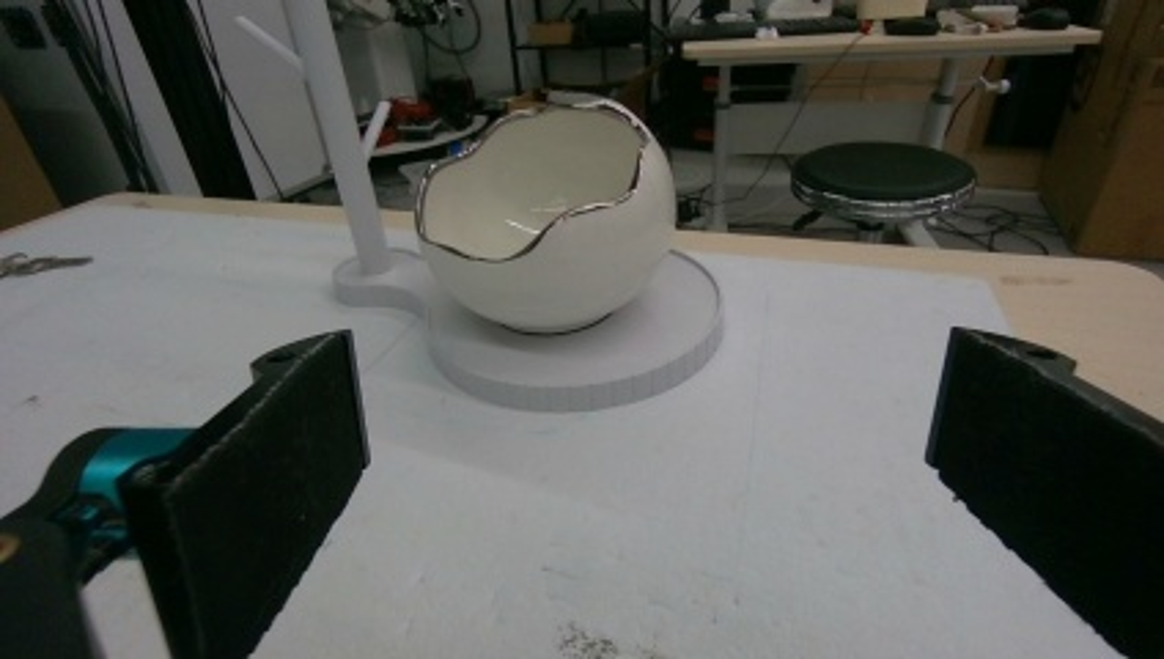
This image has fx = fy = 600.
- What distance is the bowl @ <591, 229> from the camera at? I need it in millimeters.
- about 257 millimeters
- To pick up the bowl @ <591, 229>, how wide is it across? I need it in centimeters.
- about 12.2 centimeters
